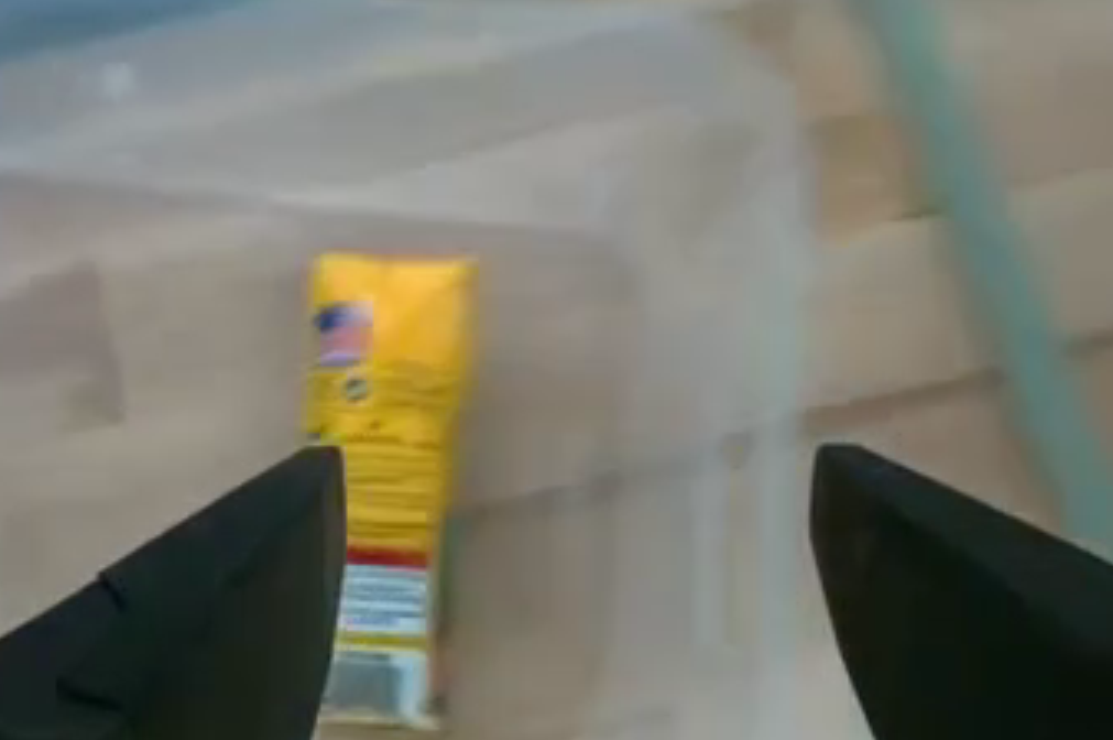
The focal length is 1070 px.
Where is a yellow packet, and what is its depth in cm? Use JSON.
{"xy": [388, 302], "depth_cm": 22.2}
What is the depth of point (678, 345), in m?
0.247
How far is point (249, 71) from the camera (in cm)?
26.2
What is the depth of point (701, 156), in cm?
25.8
